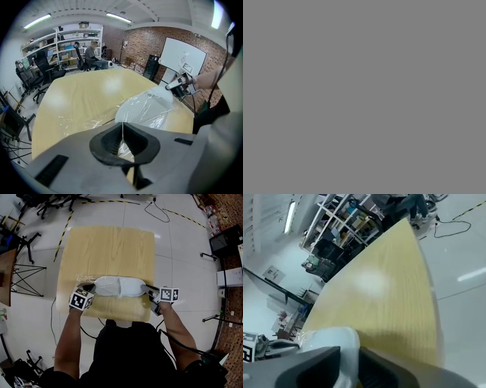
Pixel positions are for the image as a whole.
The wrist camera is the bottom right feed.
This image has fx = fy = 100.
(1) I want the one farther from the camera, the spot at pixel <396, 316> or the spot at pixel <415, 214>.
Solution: spot at pixel <415, 214>
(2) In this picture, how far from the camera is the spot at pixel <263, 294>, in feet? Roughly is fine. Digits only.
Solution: 7
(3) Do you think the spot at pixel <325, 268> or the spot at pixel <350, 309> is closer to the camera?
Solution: spot at pixel <350, 309>
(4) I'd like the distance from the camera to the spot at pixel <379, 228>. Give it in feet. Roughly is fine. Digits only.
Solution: 5
